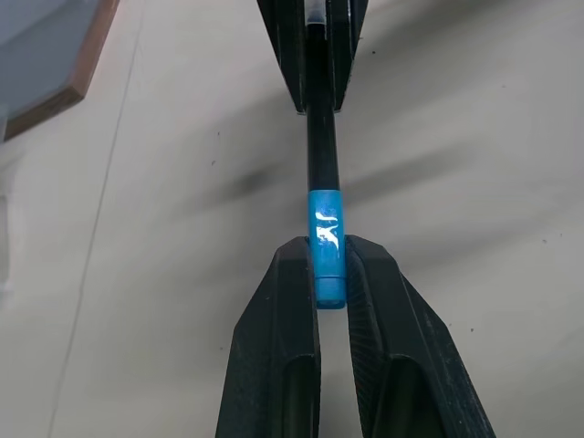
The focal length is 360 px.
[request] Ranking the cap @ (x=328, y=241) and the surface at (x=130, y=65) by distance from the camera, which comes out farther?
[reply] the surface at (x=130, y=65)
[request] Say how far the cap @ (x=328, y=241) is from the surface at (x=95, y=22).
[reply] 54.7 cm
[request] Let me know the depth of the surface at (x=323, y=157).
[reply] 10.6 cm
[request] Depth of the surface at (x=80, y=71) from the viewer?
[reply] 41.2 cm
[request] What distance is the surface at (x=37, y=130) from the camera at?
[reply] 39.8 cm
[request] Checking: how far is the surface at (x=285, y=359) from my camera right now?
[reply] 5.9 cm
[request] The surface at (x=95, y=22) is how far from the camera?
[reply] 48.1 cm
[request] Guess how far the surface at (x=481, y=275) is from the lens.
[reply] 13.5 cm
